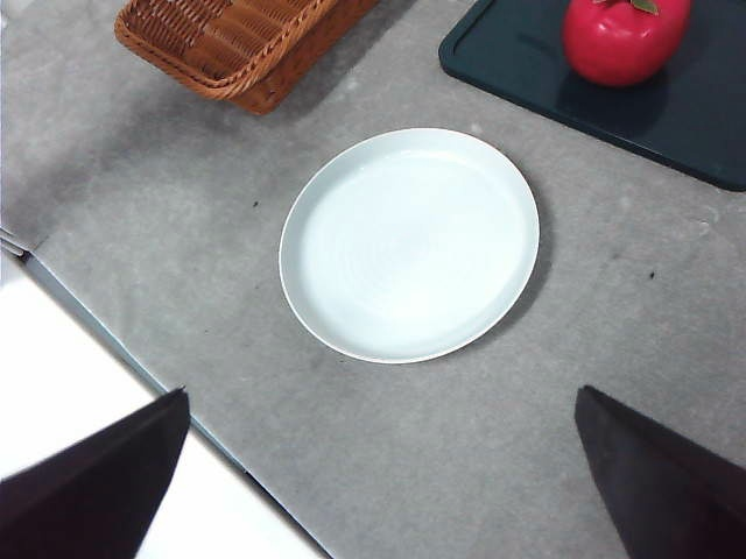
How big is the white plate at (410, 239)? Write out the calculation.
Real span: about 18.5 cm
Opposite edges: (280, 246), (537, 246)
Span in pixels = 537 - 280 = 257 px
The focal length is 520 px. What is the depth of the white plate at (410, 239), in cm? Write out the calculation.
Depth = focal length * real span / span in pixels = 520 * 18.5 / 257 = 37.4 cm
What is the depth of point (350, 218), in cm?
40.3
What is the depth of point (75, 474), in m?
0.084
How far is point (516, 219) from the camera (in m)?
0.365
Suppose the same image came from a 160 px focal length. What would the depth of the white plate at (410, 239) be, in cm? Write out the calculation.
Depth = focal length * real span / span in pixels = 160 * 18.5 / 257 = 11.5 cm
